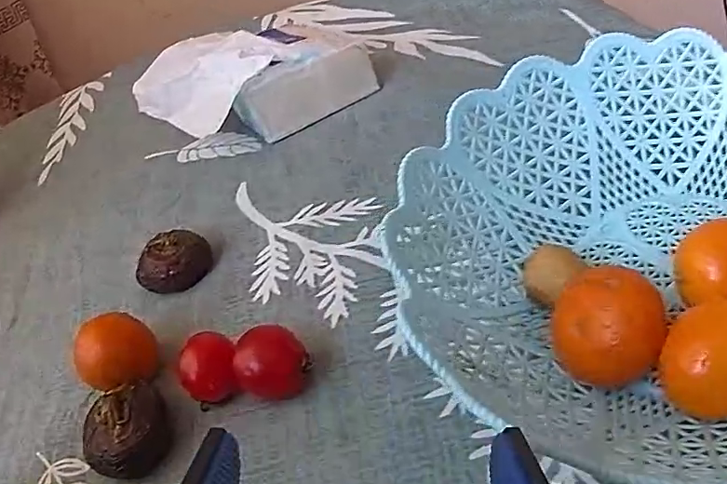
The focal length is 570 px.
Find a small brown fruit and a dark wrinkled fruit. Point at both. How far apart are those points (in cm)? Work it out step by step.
Small brown fruit: pixel (549, 265), depth ≈ 19.9 cm
Dark wrinkled fruit: pixel (125, 434), depth ≈ 20.2 cm
Difference across the image ≈ 17.0 cm
Depth difference = 20.2 - 19.9 = 0.3 cm
Total distance = √(difference across the image² + depth difference²) = √(17.0² + 0.3²) = 17.0 cm
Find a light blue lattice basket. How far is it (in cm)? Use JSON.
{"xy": [606, 156], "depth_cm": 24.0}
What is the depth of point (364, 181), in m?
0.31
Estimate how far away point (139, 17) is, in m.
1.00
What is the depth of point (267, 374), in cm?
20.9
